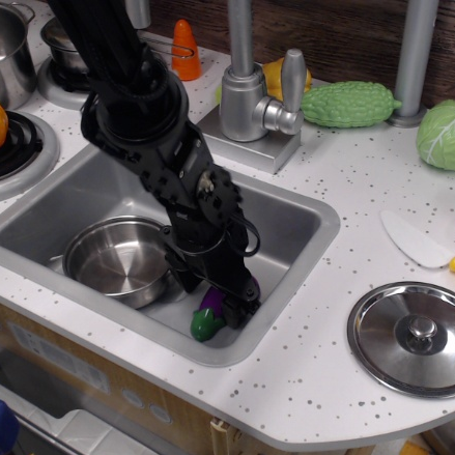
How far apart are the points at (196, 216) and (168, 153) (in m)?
0.080
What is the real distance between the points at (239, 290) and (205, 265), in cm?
3.3
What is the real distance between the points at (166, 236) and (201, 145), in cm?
15.1
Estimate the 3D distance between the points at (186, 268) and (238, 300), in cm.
6.7
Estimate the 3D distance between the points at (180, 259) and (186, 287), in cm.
4.0
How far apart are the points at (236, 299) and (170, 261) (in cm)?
6.8
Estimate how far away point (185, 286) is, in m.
0.548
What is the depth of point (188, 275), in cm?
54.2
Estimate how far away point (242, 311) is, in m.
0.492
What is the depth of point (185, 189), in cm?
37.0
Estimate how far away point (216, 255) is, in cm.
46.9
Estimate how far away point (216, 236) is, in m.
0.452
